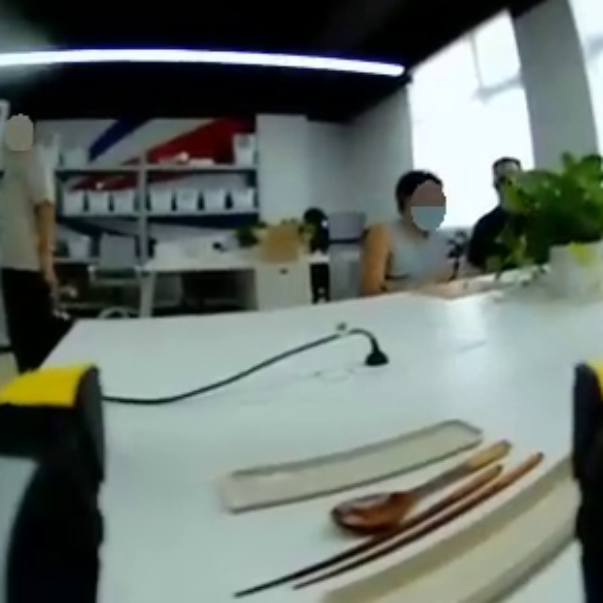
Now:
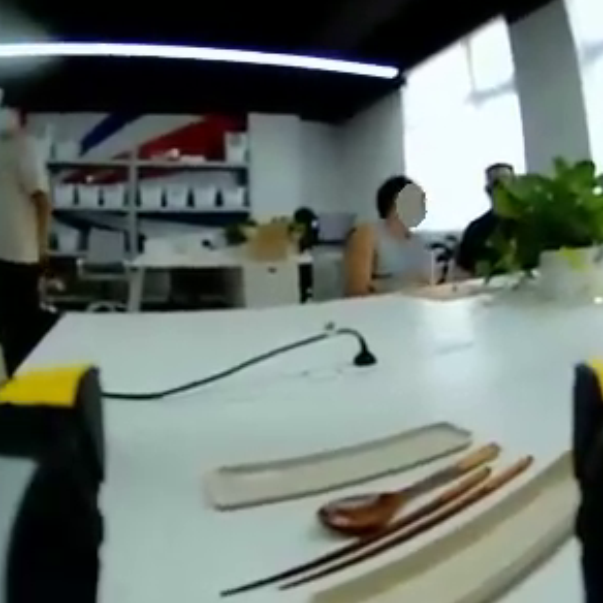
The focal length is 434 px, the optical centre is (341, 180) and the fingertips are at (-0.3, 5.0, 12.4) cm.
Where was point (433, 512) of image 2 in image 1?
[445, 509]
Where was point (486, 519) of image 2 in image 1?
[497, 516]
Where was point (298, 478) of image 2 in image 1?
[310, 479]
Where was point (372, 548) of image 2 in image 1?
[385, 546]
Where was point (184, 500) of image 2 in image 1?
[197, 504]
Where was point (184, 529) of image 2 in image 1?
[196, 533]
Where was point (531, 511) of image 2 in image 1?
[543, 507]
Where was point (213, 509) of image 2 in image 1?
[227, 512]
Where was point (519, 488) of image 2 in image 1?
[530, 484]
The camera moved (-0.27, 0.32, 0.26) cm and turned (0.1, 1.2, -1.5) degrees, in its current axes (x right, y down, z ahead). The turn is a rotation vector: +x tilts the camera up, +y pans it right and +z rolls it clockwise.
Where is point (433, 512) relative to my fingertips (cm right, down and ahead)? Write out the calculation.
In image 1: (445, 509)
Lens distortion: too large to triangulate
Depth ≈ 24.1 cm
Right of the camera ≈ 6.7 cm
Down from the camera ≈ 24.1 cm
From the fingertips = (right, down, depth) - fingertips = (6.7, 24.1, 24.1) - (-0.3, 5.0, 12.4) = (7.0, 19.1, 11.7) cm
Between the fingers? no
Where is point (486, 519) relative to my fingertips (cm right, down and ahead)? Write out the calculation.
In image 1: (497, 516)
Lens distortion: too large to triangulate
Depth ≈ 21.0 cm
Right of the camera ≈ 9.7 cm
Down from the camera ≈ 22.5 cm
From the fingertips = (right, down, depth) - fingertips = (9.7, 22.5, 21.0) - (-0.3, 5.0, 12.4) = (10.0, 17.5, 8.6) cm
Between the fingers? no
